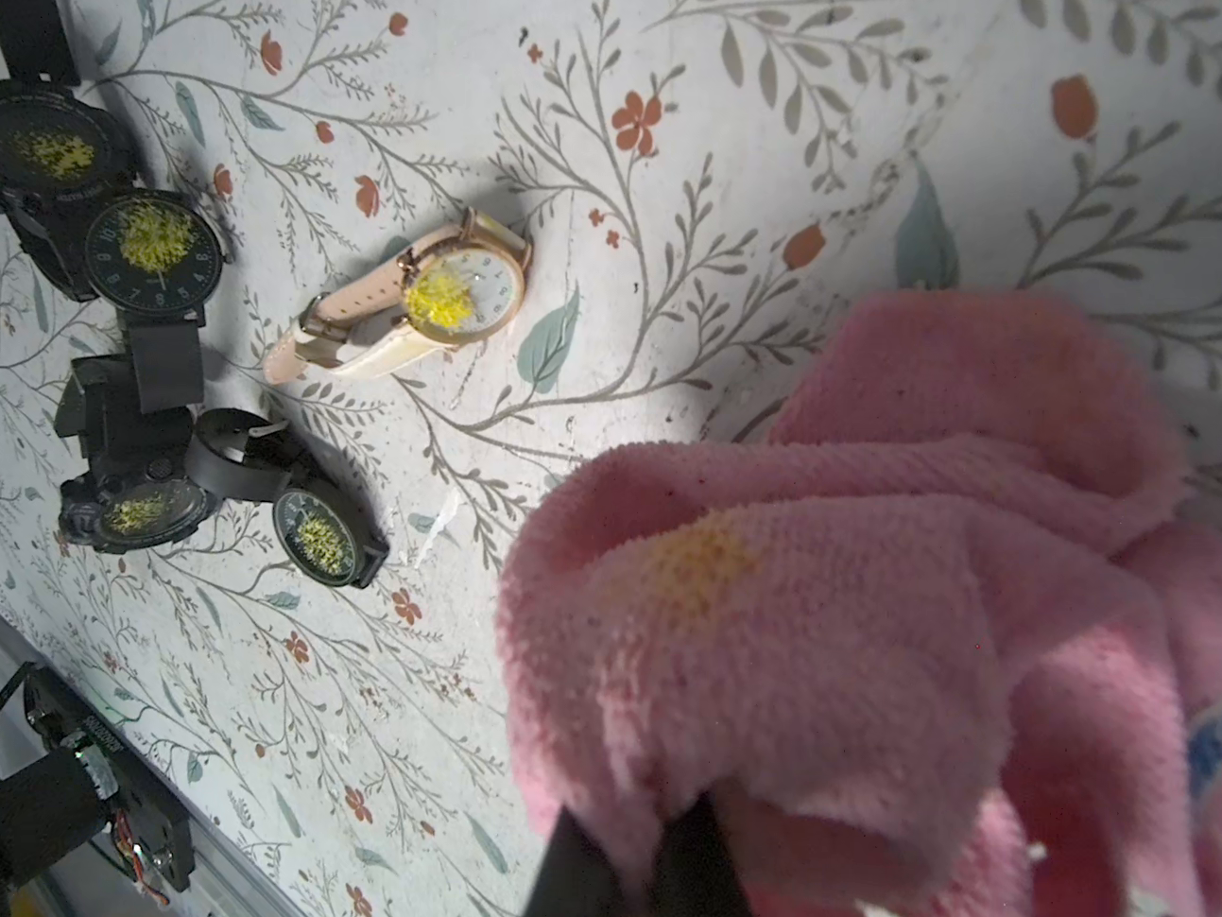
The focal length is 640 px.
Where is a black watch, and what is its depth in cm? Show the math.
Pixel: (246, 456)
Edges: (198, 419), (379, 566)
Apparent size = √((379 − 198)² + (566 − 419)²) = 233 px
True size ≈ 8.0 cm
Depth = focal length × true size ÷ apparent size = 640 × 8.0 ÷ 233 = 22.0 cm
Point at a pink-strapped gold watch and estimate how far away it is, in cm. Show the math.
Pixel: (454, 285)
Edges: (374, 271), (424, 356)
Apparent size = √((424 − 374)² + (356 − 271)²) = 99 px
True size ≈ 2.7 cm
Depth = focal length × true size ÷ apparent size = 640 × 2.7 ÷ 99 = 17.5 cm
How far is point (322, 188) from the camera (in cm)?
20.7
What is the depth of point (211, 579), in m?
0.312
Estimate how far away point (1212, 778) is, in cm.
10.5
